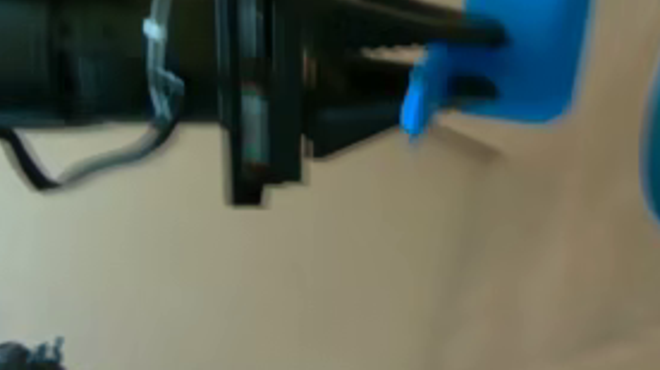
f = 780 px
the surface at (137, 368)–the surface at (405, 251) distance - 38.1 centimeters.
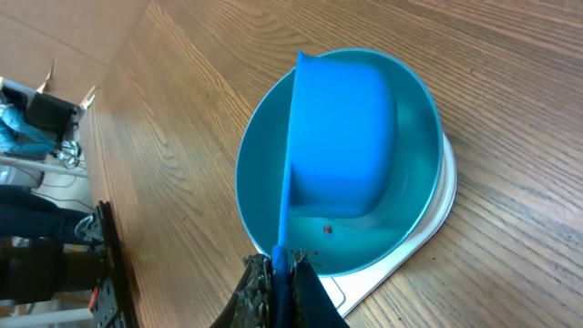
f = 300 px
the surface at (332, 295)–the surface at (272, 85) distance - 28.0 centimeters.
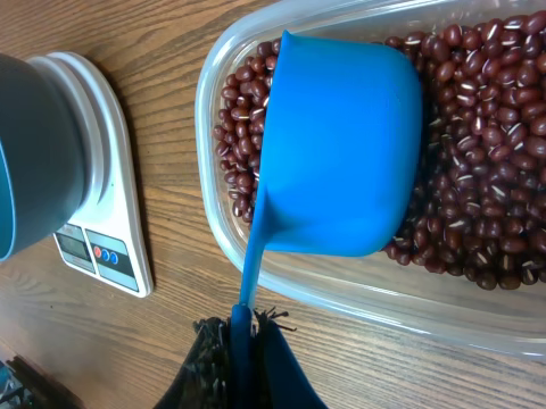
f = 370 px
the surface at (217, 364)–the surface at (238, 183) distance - 10.4 centimeters.
